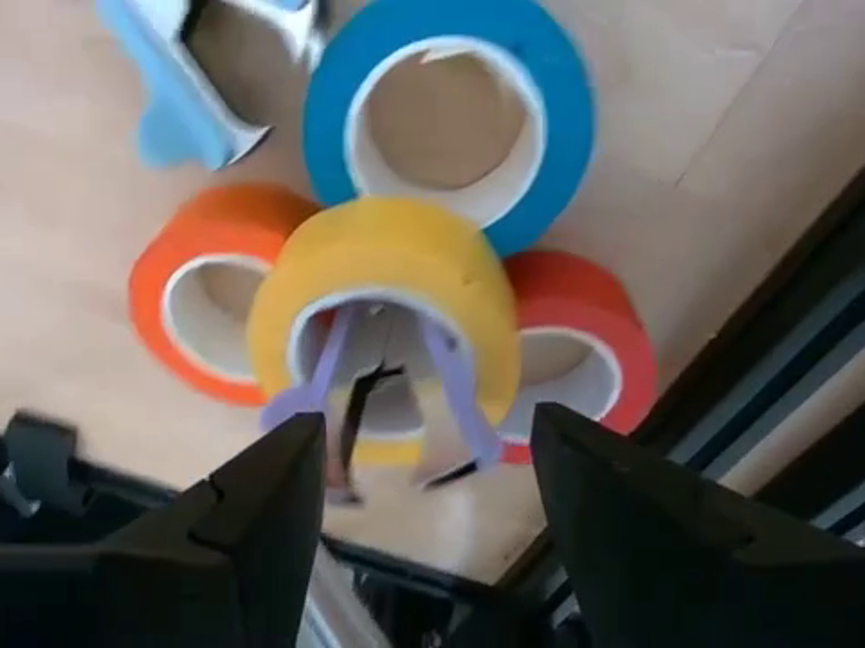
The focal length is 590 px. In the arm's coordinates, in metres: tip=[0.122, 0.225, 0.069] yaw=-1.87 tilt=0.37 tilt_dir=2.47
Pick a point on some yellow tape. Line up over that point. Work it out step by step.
Yellow tape: pixel (384, 324)
Where the gripper would land: (431, 388)
Error right in the image ≈ -0.011 m
Error up in the image ≈ 0.003 m
Image right, in the arm's axes = (cos(yaw), sin(yaw)) = (cos(-1.87), sin(-1.87)) = (-0.295, -0.956)
Image up, in the arm's axes = (-sin(yaw), cos(yaw)) = (0.956, -0.295)
Move = error right × image right + error up × image up = -0.011 × (-0.295, -0.956) + 0.003 × (0.956, -0.295) = (0.006, 0.010) m
Goal = tip + move = (0.122, 0.225) + (0.006, 0.010) = (0.128, 0.235) m
Distance to move = √(0.006² + 0.010²) = 0.012 m
Lined up to begin with (within 0.02 m)? 0.012 < 0.02, so yes
